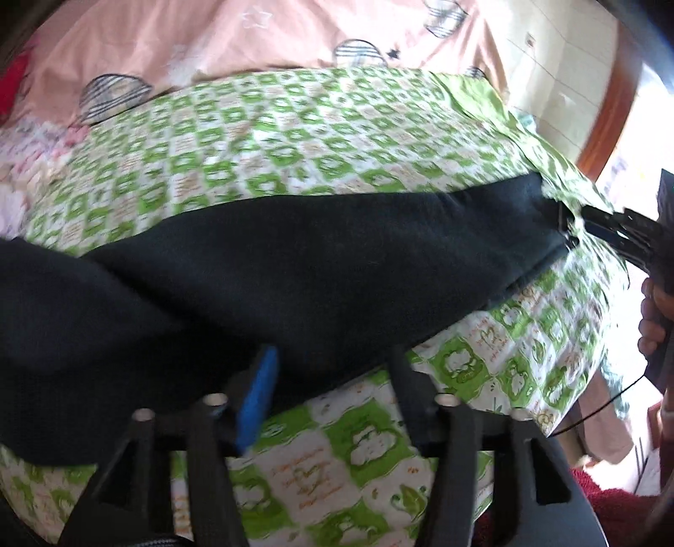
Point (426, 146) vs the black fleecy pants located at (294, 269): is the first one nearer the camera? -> No.
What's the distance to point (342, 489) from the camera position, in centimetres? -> That's 11.4 centimetres.
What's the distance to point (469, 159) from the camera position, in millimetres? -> Looks like 342 millimetres.
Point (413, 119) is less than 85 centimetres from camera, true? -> Yes.
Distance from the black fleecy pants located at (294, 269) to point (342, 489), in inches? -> approx 5.6 inches
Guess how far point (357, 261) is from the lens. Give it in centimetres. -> 17.8 centimetres, roughly.
